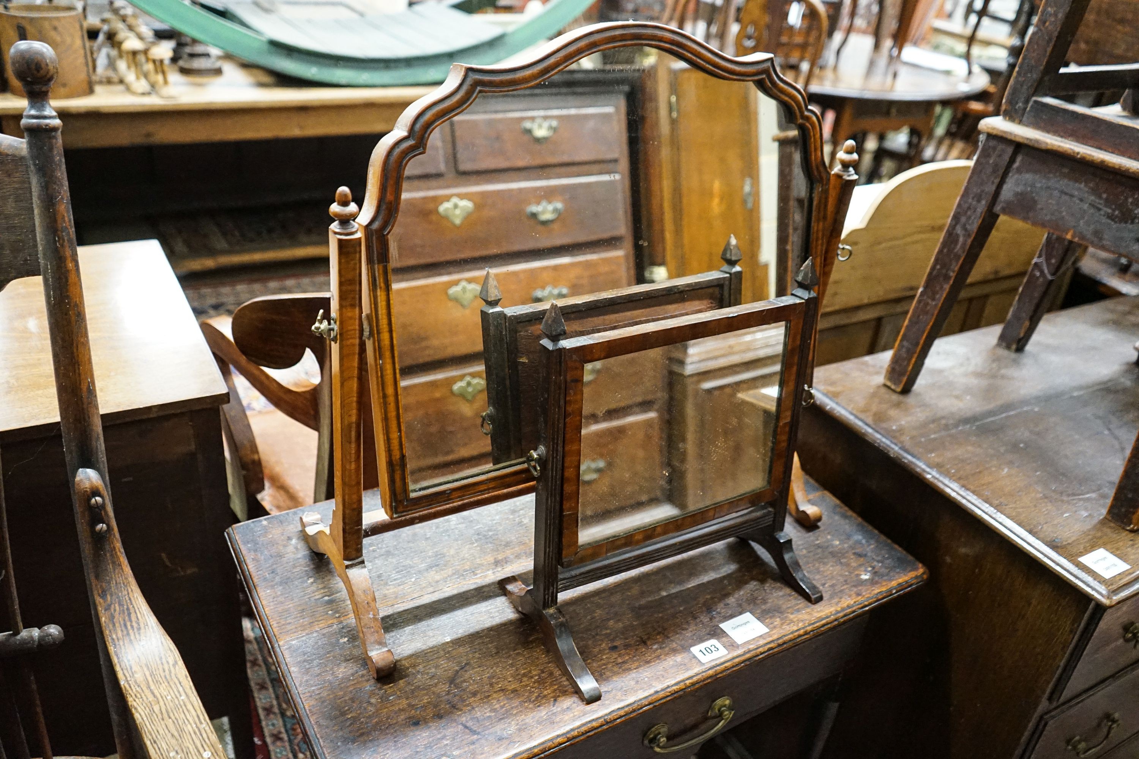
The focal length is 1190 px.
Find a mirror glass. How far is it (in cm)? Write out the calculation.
Pixel: (575, 222)
Edges: (398, 345), (763, 96)
Span in the image = √((763 − 398)² + (345 − 96)²) = 442 px
True span ≈ 47.1 cm
Depth = focal length × true span ÷ span in the image = 1190 × 47.1 ÷ 442 = 126.8 cm
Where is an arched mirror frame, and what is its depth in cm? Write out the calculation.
Pixel: (416, 145)
Edges: (366, 531), (707, 49)
Span in the image = √((707 − 366)² + (531 − 49)²) = 590 px
True span ≈ 59.6 cm
Depth = focal length × true span ÷ span in the image = 1190 × 59.6 ÷ 590 = 120.2 cm
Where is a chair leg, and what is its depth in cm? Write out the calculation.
Pixel: (950, 263)
Edges: (895, 390), (1005, 140)
Span in the image = √((1005 − 895)² + (390 − 140)²) = 273 px
True span ≈ 37.9 cm
Depth = focal length × true span ÷ span in the image = 1190 × 37.9 ÷ 273 = 165.2 cm
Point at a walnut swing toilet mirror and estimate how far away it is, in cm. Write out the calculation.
Pixel: (539, 237)
Edges: (306, 514), (767, 55)
Span in the image = √((767 − 306)² + (514 − 55)²) = 651 px
True span ≈ 68.9 cm
Depth = focal length × true span ÷ span in the image = 1190 × 68.9 ÷ 651 = 125.9 cm
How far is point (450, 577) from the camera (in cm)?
143.3
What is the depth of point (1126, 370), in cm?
189.0
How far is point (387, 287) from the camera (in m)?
1.17
